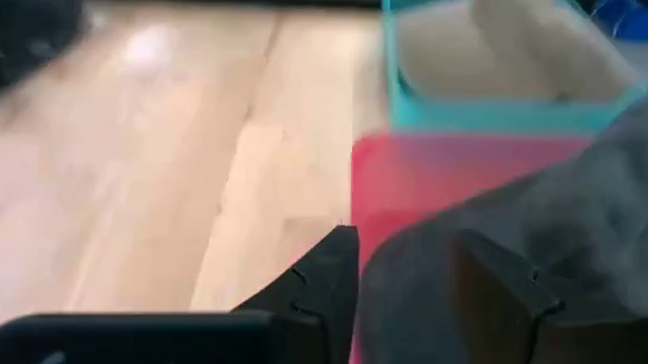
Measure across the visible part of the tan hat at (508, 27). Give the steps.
Actual size ≈ 15.9 cm
Endpoints: (396, 25), (597, 29)
Size in pixels = √((597 − 396)² + (29 − 25)²) = 201 px
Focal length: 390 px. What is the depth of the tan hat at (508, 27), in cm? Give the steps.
Depth = focal length × actual size / size in pixels = 390 × 15.9 / 201 = 30.9 cm
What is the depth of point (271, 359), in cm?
3.7
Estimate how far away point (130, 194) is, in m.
0.274
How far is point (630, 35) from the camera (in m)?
2.002
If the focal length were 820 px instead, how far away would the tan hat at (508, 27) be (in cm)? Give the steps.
Depth = focal length × actual size / size in pixels = 820 × 15.9 / 201 = 64.9 cm
